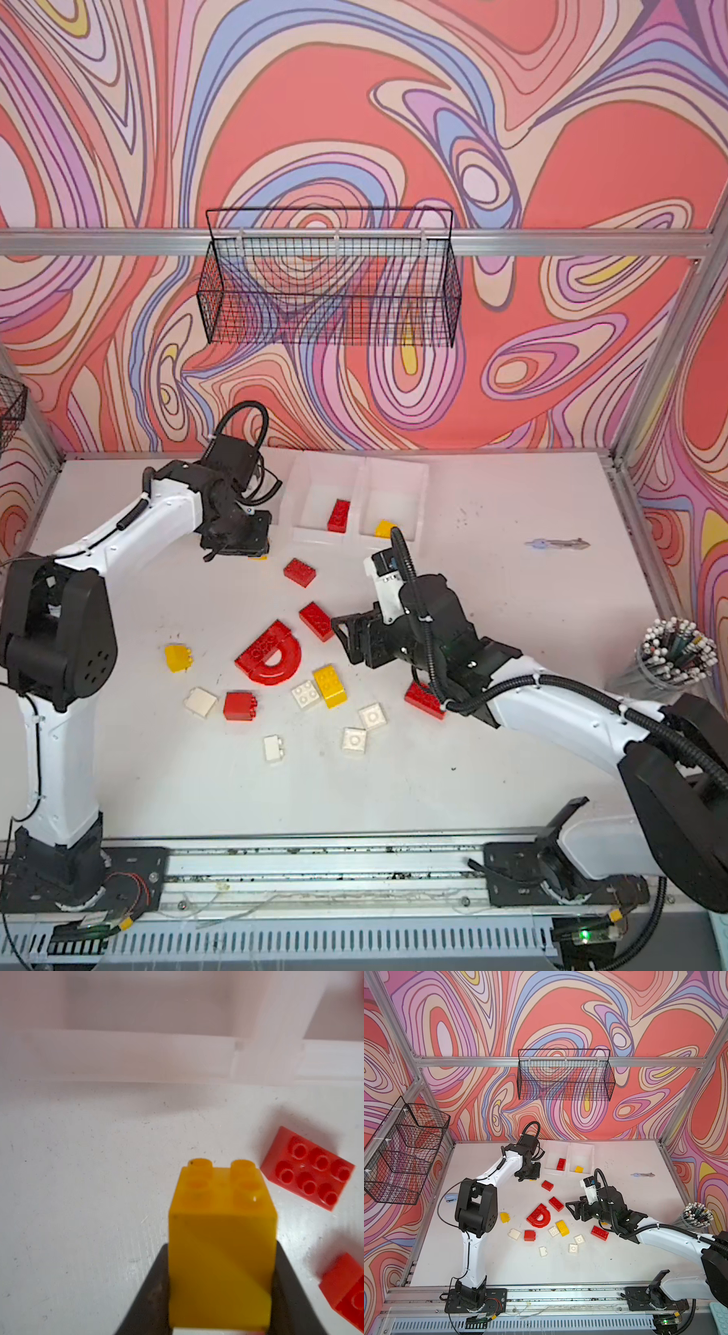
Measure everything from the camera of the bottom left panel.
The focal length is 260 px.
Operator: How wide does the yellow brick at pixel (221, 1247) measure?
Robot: 0.030 m
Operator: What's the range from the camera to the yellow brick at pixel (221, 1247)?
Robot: 0.072 m
